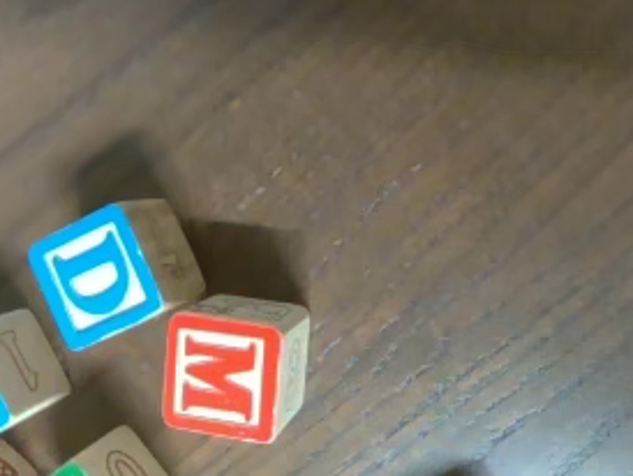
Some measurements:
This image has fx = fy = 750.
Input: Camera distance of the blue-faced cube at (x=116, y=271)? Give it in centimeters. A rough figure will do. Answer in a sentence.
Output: In this image, the depth of the blue-faced cube at (x=116, y=271) is roughly 19 cm.
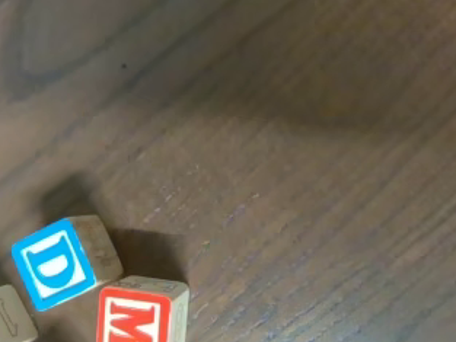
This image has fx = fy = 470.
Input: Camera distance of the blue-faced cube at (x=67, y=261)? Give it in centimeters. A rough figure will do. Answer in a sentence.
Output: In this image, the depth of the blue-faced cube at (x=67, y=261) is roughly 19 cm.
